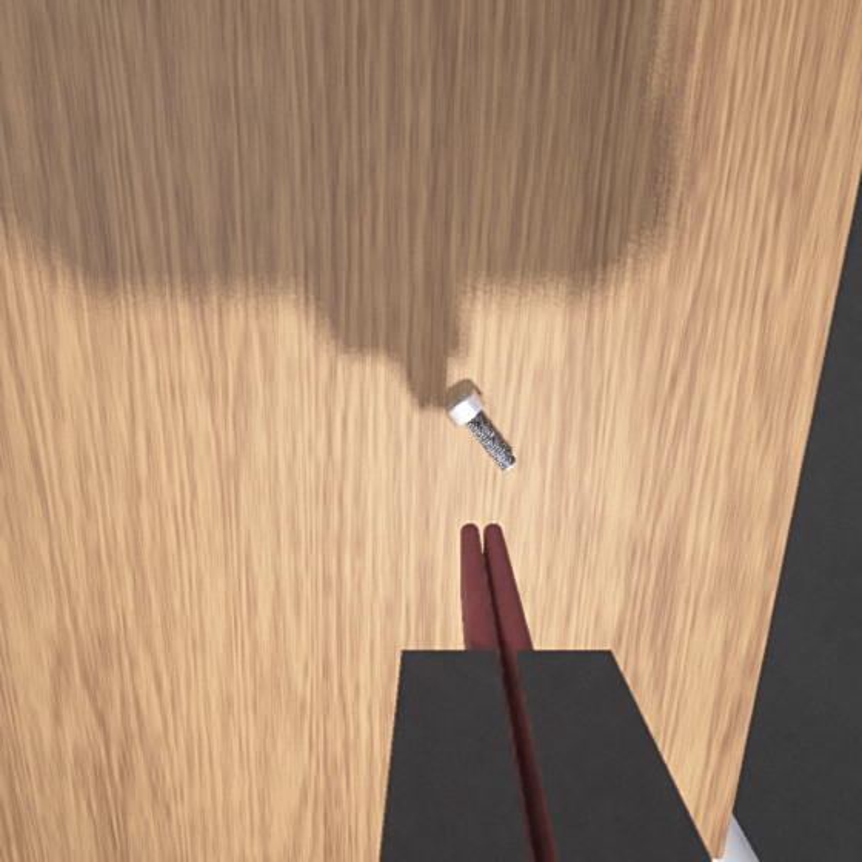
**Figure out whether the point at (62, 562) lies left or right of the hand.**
Horizontally, the point at (62, 562) is offset from the gripper to the left.

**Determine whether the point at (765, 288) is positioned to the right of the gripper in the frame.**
yes

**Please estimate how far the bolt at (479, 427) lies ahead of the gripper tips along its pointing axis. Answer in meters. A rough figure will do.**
The along-axis distance from the fingertips to the bolt at (479, 427) works out to 0.08 meters.

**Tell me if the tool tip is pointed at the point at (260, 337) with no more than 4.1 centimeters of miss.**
no

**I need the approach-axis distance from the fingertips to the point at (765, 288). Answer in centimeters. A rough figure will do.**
The gripper's remaining advance to be level with the point at (765, 288) is 9 centimeters.

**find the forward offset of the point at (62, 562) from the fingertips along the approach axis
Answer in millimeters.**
The approach-axis offset between the TCP and the point at (62, 562) is 91 millimeters.

